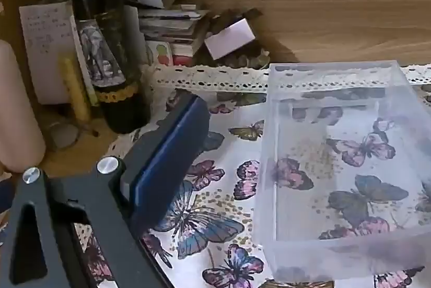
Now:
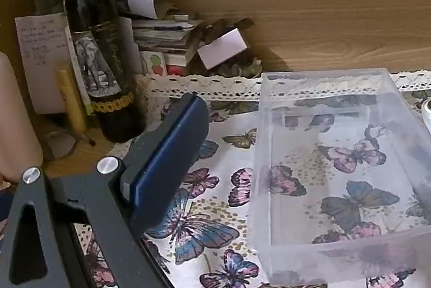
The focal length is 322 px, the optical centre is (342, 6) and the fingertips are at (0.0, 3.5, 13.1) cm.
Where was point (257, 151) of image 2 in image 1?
[264, 144]
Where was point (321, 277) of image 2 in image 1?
[327, 273]
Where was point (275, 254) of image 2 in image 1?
[280, 250]
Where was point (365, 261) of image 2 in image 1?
[372, 258]
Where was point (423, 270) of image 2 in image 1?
out of view
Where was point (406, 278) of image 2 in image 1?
[414, 275]
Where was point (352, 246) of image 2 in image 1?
[360, 243]
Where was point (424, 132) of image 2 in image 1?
out of view
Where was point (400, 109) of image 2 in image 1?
[410, 102]
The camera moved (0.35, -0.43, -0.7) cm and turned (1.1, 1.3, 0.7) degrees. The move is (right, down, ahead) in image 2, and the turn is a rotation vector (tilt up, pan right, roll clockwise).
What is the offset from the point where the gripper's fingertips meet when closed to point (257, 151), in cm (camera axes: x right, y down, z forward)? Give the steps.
Match in image 1: (264, 144)
Lens distortion: too large to triangulate
Estimated depth ≈ 25.4 cm
Right of the camera ≈ -7.4 cm
Down from the camera ≈ 12.7 cm
Offset = (right, down, depth) - fingertips = (-7.4, 12.7, 25.4) - (0.0, 3.5, 13.1) = (-7.4, 9.2, 12.3) cm
Is that point where the fingertips would close? no
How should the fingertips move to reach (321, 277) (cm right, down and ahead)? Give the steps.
Match in image 1: (327, 273)
Lens distortion: too large to triangulate
Estimated depth ≈ 17.7 cm
Right of the camera ≈ -1.6 cm
Down from the camera ≈ 20.3 cm
Offset = (right, down, depth) - fingertips = (-1.6, 20.3, 17.7) - (0.0, 3.5, 13.1) = (-1.6, 16.8, 4.6) cm
Is that point where the fingertips would close? no
